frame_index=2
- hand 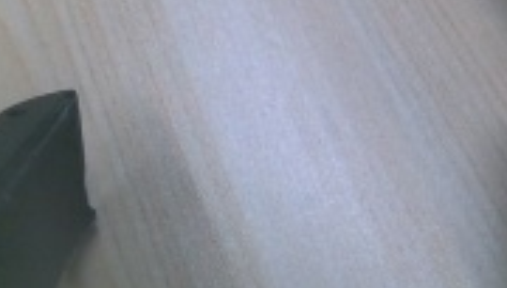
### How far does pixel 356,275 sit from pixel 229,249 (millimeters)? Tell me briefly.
Taking depth into account, pixel 229,249 and pixel 356,275 are 20mm apart.

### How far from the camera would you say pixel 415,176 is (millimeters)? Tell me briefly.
The estimated depth of pixel 415,176 from the camera is 104mm.

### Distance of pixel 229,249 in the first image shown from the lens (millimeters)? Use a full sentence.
The distance from the camera to pixel 229,249 in the first image shown is 99mm.

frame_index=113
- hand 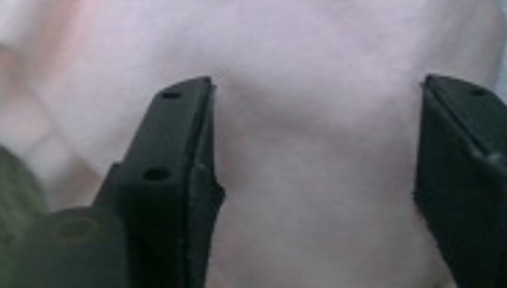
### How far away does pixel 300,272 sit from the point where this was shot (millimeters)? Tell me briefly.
Along the camera's viewing axis, pixel 300,272 is 115mm out.

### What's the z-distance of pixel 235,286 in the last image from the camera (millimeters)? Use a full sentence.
The estimated depth of pixel 235,286 in the last image from the camera is 104mm.

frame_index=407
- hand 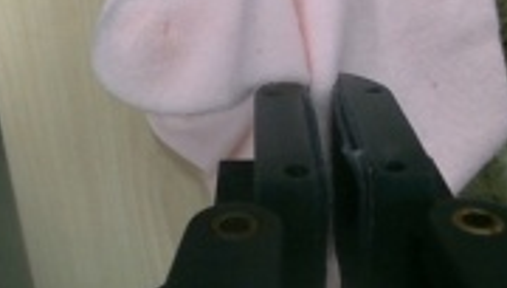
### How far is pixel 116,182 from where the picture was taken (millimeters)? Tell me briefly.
Along the camera's viewing axis, pixel 116,182 is 282mm out.

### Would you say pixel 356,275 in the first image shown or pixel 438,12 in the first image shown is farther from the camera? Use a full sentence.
Given pixel 356,275 in the first image shown and pixel 438,12 in the first image shown, the farther one from the lens is pixel 438,12 in the first image shown.

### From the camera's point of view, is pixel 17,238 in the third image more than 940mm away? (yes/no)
no

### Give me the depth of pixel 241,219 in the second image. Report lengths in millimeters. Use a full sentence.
Pixel 241,219 in the second image is at a depth of 99mm.

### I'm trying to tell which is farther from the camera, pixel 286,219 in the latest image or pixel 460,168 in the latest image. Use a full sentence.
Between pixel 460,168 in the latest image and pixel 286,219 in the latest image, the one that lies farther from the camera is pixel 460,168 in the latest image.

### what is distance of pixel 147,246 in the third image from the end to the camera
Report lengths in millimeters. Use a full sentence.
The photo places pixel 147,246 in the third image from the end at a depth of 100mm.

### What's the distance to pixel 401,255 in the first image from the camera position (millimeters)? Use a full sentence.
From the look of it, pixel 401,255 in the first image is 98mm from the camera.

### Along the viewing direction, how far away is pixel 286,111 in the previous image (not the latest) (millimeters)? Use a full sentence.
From where the picture was taken, pixel 286,111 in the previous image (not the latest) is about 107mm away.

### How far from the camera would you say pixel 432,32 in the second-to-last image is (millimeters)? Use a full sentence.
Relative to the camera, pixel 432,32 in the second-to-last image sits at a depth of 95mm.

